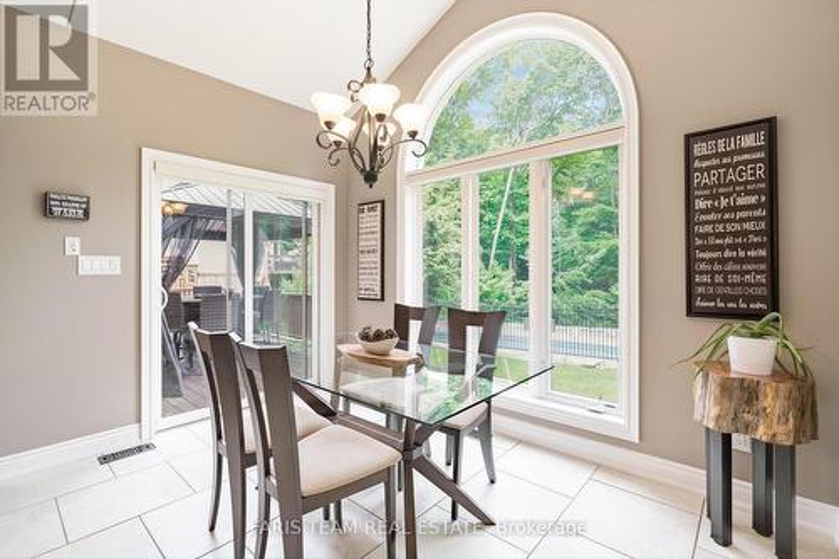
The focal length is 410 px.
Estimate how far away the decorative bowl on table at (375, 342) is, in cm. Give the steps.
Opposite edges: (357, 339), (398, 339)
True size: about 23.2 cm
Apparent size = 398 - 357 = 41 px
Distance = focal length * true size / apparent size = 410 * 23.2 / 41 = 232.0 cm
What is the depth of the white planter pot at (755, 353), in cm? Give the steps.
Opposite edges: (727, 352), (776, 352)
True size: about 21.7 cm
Apparent size = 776 - 727 = 49 px
Distance = focal length * true size / apparent size = 410 * 21.7 / 49 = 181.6 cm
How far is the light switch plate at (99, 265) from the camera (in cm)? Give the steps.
Opposite edges: (77, 265), (121, 265)
True size: about 29.1 cm
Apparent size = 121 - 77 = 44 px
Distance = focal length * true size / apparent size = 410 * 29.1 / 44 = 271.2 cm
